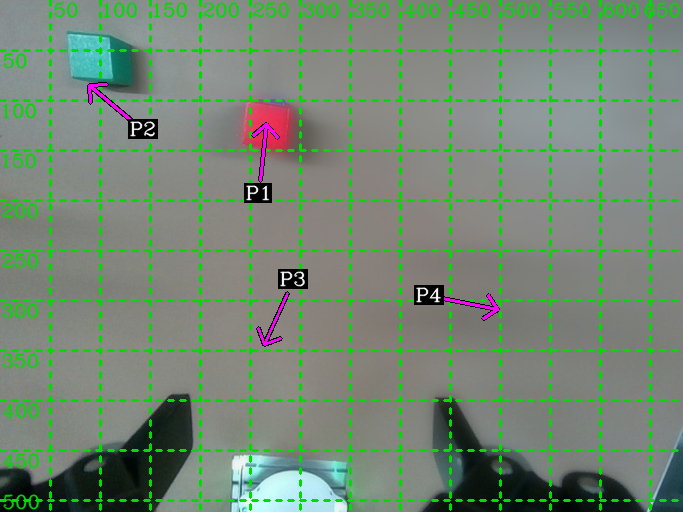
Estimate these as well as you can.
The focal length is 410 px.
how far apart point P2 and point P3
424 mm

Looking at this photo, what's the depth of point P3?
638 mm

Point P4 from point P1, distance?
435 mm

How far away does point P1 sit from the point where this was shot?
466 mm

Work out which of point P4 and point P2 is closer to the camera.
point P2

